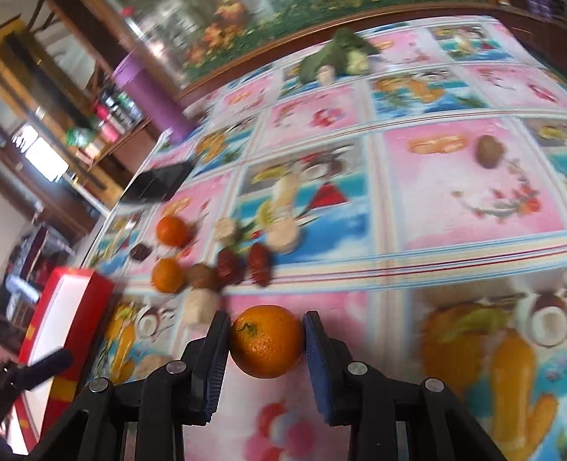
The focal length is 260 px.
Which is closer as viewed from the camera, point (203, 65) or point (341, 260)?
point (341, 260)

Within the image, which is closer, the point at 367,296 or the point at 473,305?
the point at 473,305

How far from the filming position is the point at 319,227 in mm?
183

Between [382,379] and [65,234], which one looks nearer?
[382,379]

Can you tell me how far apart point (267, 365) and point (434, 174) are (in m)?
0.17

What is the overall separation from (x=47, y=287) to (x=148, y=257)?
293 millimetres

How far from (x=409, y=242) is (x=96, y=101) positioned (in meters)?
2.22

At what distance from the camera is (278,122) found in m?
0.32

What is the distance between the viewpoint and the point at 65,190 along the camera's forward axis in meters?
2.77

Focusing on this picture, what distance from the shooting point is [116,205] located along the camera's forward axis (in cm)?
42.0

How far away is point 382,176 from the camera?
187 millimetres

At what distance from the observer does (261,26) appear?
100.6 centimetres

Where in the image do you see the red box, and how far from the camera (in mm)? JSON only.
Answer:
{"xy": [82, 302], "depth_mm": 201}

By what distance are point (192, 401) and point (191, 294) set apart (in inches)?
4.32

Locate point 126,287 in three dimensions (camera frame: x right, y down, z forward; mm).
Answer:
(-178, 62, 255)

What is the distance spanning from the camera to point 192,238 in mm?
248

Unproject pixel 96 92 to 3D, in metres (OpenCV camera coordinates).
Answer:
(-1.450, -1.150, 1.489)

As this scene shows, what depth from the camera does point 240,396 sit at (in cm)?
12.8
